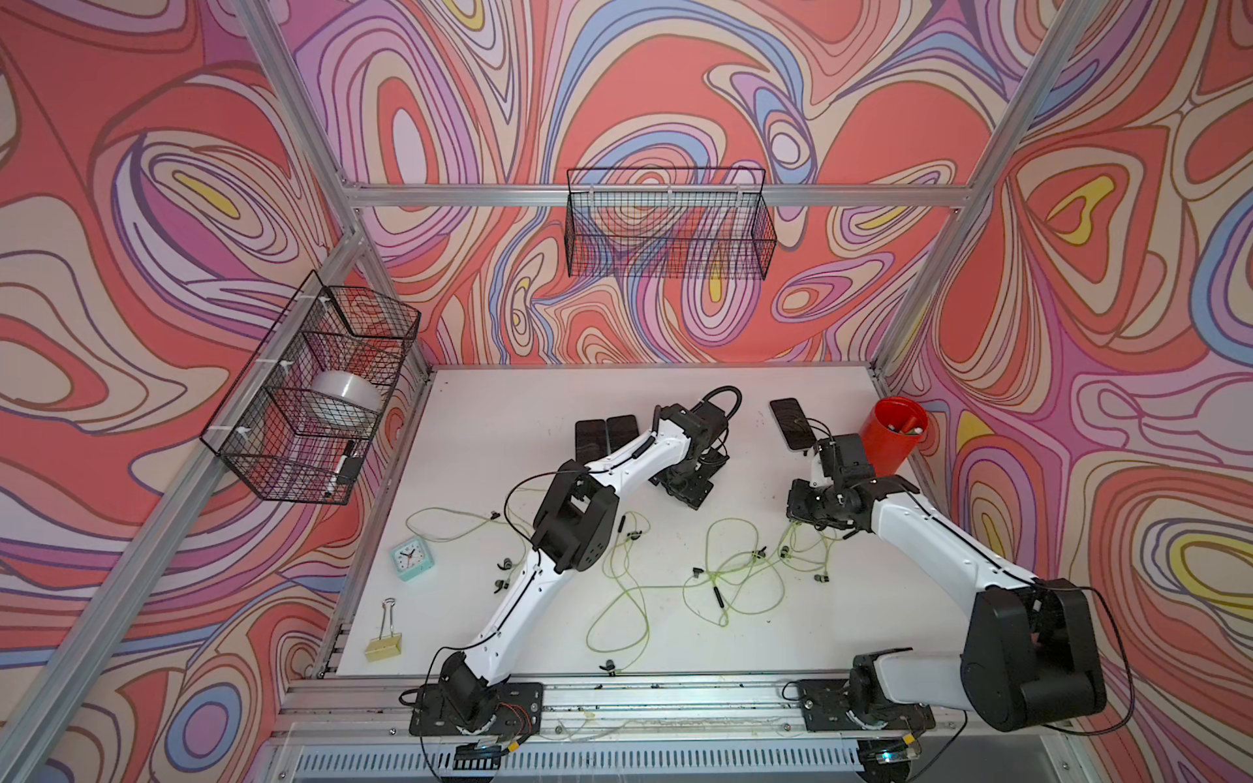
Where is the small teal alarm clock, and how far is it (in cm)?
(414, 556), 89.3 cm
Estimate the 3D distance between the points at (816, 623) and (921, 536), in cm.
37.2
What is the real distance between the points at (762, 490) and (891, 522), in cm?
42.1
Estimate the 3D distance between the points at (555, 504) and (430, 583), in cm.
41.3
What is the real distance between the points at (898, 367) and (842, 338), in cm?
15.2
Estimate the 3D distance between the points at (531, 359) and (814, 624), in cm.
87.2
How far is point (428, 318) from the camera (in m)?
1.152
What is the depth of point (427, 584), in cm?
88.3
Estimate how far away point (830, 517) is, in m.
0.745
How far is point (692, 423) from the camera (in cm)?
75.4
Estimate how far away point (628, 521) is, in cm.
95.8
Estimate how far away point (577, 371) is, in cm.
126.9
